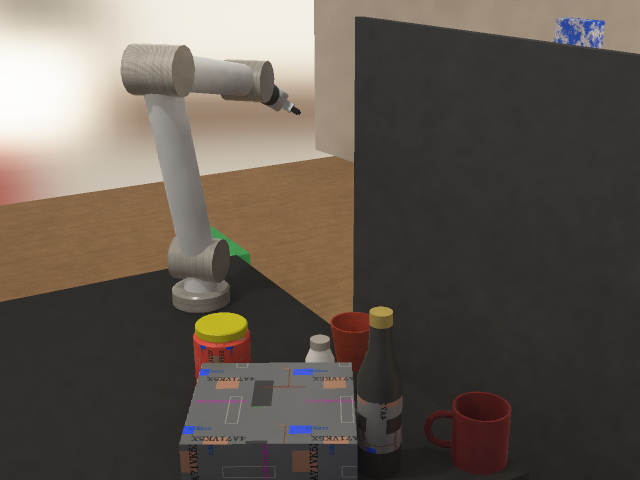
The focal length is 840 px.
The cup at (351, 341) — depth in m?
Looks like 1.356m.
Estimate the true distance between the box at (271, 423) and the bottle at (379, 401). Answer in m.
I get 0.141m.
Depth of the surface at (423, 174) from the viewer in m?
About 1.763m from the camera.
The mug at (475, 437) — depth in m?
I'd estimate 1.100m.
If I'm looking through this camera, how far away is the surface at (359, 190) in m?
Depth: 2.003m.
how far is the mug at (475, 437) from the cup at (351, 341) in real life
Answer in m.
I get 0.313m.
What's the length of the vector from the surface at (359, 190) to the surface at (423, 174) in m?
0.270m
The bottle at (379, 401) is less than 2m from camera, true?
yes
